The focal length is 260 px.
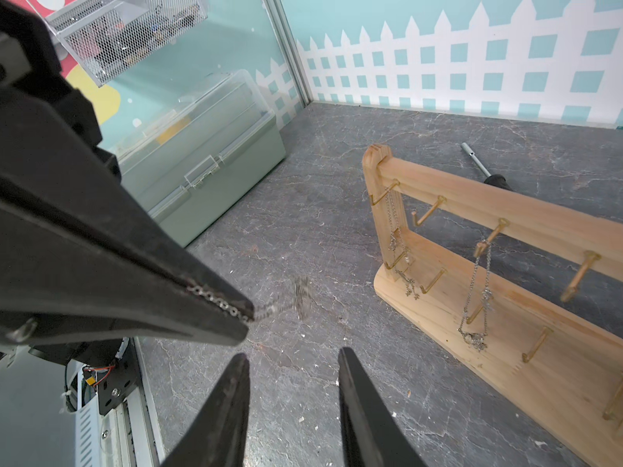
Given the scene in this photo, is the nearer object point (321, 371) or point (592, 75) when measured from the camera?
point (321, 371)

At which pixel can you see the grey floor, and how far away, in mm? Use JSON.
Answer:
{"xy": [307, 223], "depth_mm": 500}

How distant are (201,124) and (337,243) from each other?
36.0cm

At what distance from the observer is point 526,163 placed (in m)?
0.417

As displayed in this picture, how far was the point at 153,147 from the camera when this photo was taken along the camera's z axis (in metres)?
0.484

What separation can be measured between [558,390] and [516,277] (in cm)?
11.2

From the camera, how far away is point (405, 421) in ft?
0.904

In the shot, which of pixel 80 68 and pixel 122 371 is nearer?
pixel 122 371

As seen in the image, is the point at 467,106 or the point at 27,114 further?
the point at 467,106

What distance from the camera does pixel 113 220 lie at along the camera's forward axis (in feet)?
0.199

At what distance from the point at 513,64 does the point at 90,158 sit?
0.620m

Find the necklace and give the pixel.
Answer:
(220, 302)

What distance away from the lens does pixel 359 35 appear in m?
0.618

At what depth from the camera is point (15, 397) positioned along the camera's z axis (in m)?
0.481

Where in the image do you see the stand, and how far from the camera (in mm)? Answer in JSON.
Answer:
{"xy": [509, 206], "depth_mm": 179}

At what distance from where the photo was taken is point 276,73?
0.797m

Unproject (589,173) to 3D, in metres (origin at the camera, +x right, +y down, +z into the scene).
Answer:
(0.365, -0.075, 0.375)

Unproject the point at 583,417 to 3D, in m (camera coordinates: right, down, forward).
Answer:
(0.219, 0.139, 0.235)

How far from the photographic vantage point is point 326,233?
1.531 ft

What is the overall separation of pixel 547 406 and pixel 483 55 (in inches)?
19.94
